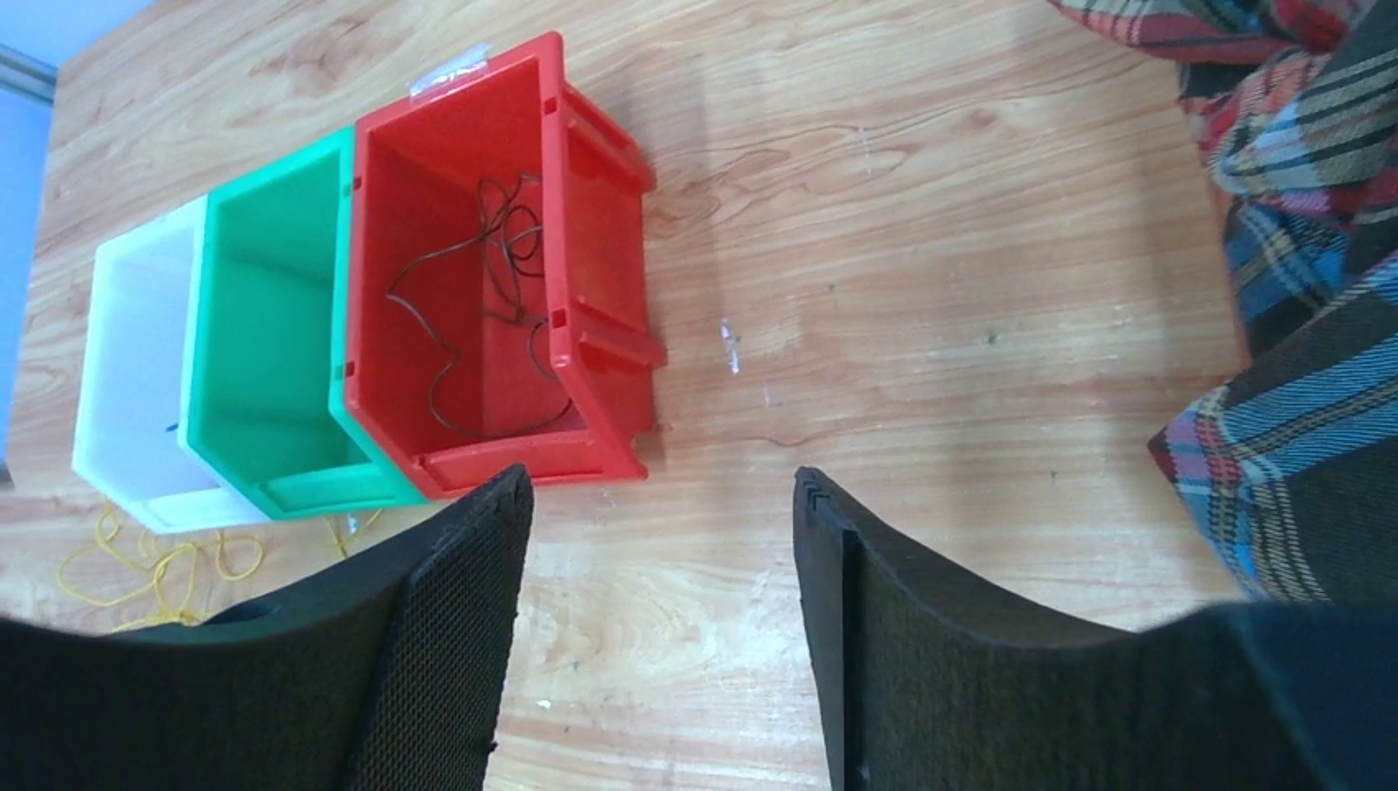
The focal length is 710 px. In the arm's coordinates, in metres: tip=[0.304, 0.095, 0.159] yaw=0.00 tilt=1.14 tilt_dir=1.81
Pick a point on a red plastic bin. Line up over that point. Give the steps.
Red plastic bin: pixel (506, 127)
Going straight down, the gripper lands at: (851, 512)
Gap right in the picture ≈ -0.141 m
Gap up in the picture ≈ 0.179 m
Picture right, in the arm's axes = (cos(yaw), sin(yaw)) = (cos(0.00), sin(0.00)) = (1.000, 0.000)
Picture up, in the arm's axes = (-sin(yaw), cos(yaw)) = (0.000, 1.000)
Move = gap right * picture right + gap up * picture up = -0.141 * (1.000, 0.000) + 0.179 * (0.000, 1.000) = (-0.141, 0.179) m
Target = tip + move = (0.304, 0.095) + (-0.141, 0.179) = (0.163, 0.274) m
Length of the move = sqrt((-0.141)^2 + 0.179^2) = 0.228 m
Lined up already (within 0.02 m)? 0.228 >= 0.02, so no
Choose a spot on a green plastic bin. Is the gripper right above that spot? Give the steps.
Green plastic bin: pixel (274, 432)
Going straight down, the gripper lands at: (851, 512)
Gap right in the picture ≈ -0.310 m
Gap up in the picture ≈ 0.048 m
Picture right, in the arm's axes = (cos(yaw), sin(yaw)) = (cos(0.00), sin(0.00)) = (1.000, 0.000)
Picture up, in the arm's axes = (-sin(yaw), cos(yaw)) = (0.000, 1.000)
Move = gap right * picture right + gap up * picture up = -0.310 * (1.000, 0.000) + 0.048 * (0.000, 1.000) = (-0.310, 0.048) m
Target = tip + move = (0.304, 0.095) + (-0.310, 0.048) = (-0.006, 0.143) m
Length of the move = sqrt((-0.310)^2 + 0.048^2) = 0.314 m
Lined up (within 0.02 m)? 0.314 >= 0.02, so no
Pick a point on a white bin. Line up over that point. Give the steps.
White bin: pixel (132, 462)
Going straight down, the gripper lands at: (851, 512)
Gap right in the picture ≈ -0.431 m
Gap up in the picture ≈ 0.036 m
Picture right, in the arm's axes = (cos(yaw), sin(yaw)) = (cos(0.00), sin(0.00)) = (1.000, 0.000)
Picture up, in the arm's axes = (-sin(yaw), cos(yaw)) = (0.000, 1.000)
Move = gap right * picture right + gap up * picture up = -0.431 * (1.000, 0.000) + 0.036 * (0.000, 1.000) = (-0.431, 0.036) m
Target = tip + move = (0.304, 0.095) + (-0.431, 0.036) = (-0.127, 0.131) m
Length of the move = sqrt((-0.431)^2 + 0.036^2) = 0.433 m
Lined up already (within 0.02 m)? 0.433 >= 0.02, so no
